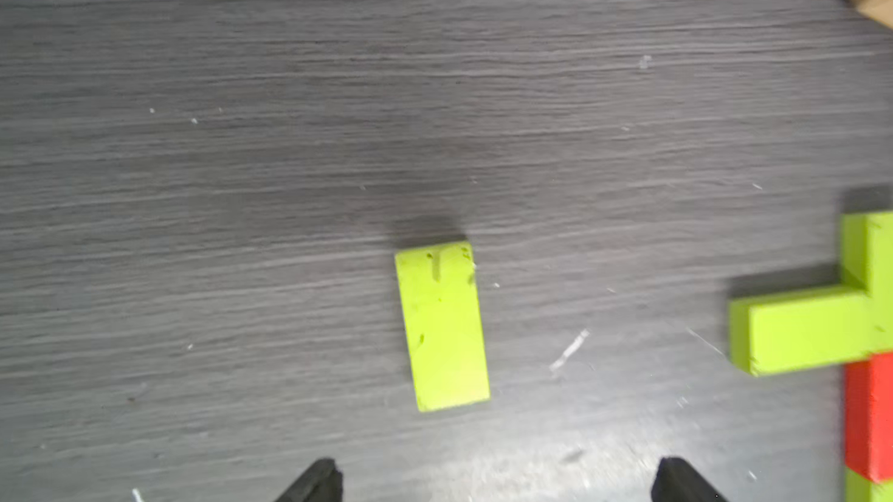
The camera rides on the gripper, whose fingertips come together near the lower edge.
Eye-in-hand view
Prompt: Would the gripper still be short of the lime green block at (437,270) after advancing 20 centimeters in the direction it points?
Response: No.

Prompt: To get my fingers lined up with the cross at (867,325), which way and how far do I move sideways, in centimetres?
Response: About 16.9 centimeters to the right, I think.

Prompt: What is the two-direction offset between the gripper axis and the lime green block at (437,270), in centimetres?
Response: 2.0 centimeters to the left and 1.2 centimeters up, roughly.

Prompt: Estimate how far the red block at (883,381) sits to the left or right of the gripper tips. [centimetres]
Response: 18.2 centimeters to the right.

Prompt: What is the forward (approach-axis) distance from the jaw tips to the red block at (883,381), in centimetres?
Response: 8.1 centimeters along the approach axis.

Prompt: How much more forward travel do the fingers need to be level with the cross at (867,325), in centimetres?
Response: 8.8 centimeters from the fingertips.

